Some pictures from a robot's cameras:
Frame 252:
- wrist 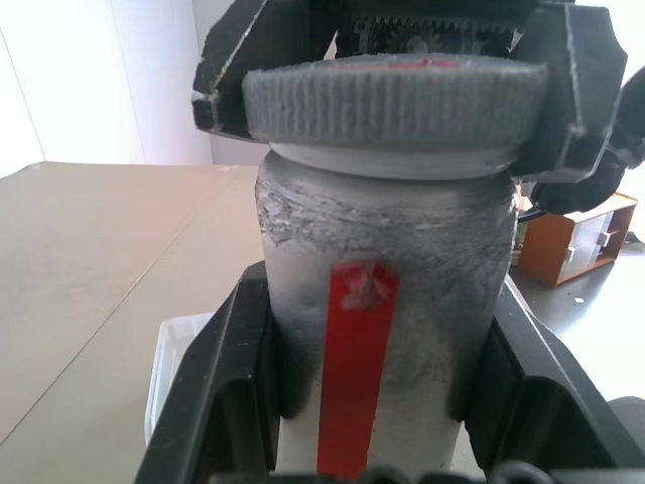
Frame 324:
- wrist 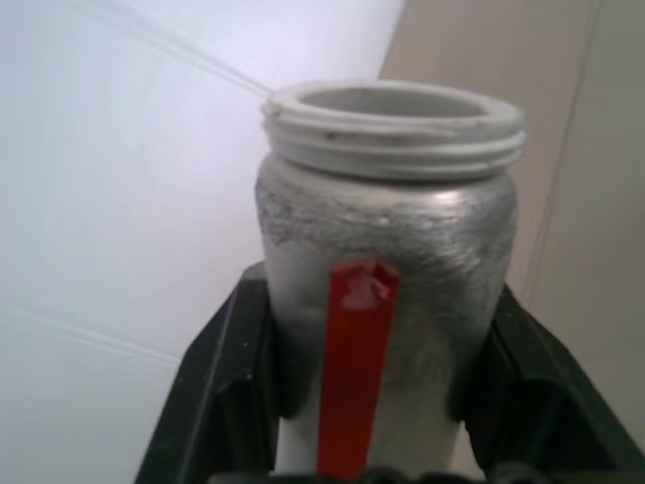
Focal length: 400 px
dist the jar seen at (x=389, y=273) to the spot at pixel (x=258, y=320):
1.0 inches
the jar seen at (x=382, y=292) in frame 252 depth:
2.2 inches
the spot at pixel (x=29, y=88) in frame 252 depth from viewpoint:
30.7 inches
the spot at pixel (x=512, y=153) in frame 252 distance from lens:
2.2 inches
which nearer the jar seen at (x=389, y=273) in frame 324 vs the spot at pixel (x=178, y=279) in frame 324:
The jar seen at (x=389, y=273) in frame 324
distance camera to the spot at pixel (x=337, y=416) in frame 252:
2.6 inches
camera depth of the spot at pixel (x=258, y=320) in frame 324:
2.7 inches
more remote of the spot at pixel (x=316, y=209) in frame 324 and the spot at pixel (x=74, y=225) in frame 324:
The spot at pixel (x=74, y=225) in frame 324
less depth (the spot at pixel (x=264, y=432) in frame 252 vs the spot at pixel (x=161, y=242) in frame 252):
The spot at pixel (x=264, y=432) in frame 252
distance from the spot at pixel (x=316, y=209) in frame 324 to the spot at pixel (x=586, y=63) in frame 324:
9.5 inches
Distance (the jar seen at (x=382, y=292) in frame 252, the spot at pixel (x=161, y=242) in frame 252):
18.7 inches
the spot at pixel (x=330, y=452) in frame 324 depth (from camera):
2.7 inches
